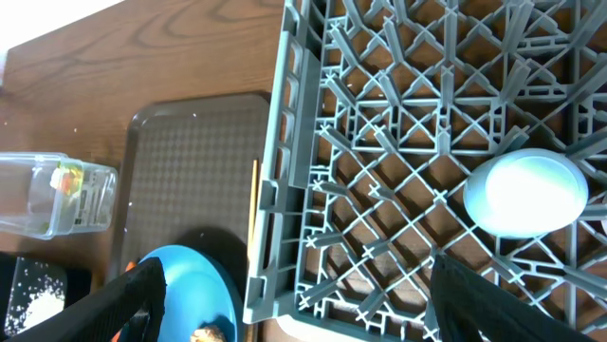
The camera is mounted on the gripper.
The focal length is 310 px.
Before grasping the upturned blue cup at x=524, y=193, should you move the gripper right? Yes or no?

Yes.

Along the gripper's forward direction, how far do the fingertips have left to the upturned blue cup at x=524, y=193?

0.111 metres.

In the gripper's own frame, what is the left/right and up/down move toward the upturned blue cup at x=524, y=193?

Right 0.152 metres, then down 0.030 metres.

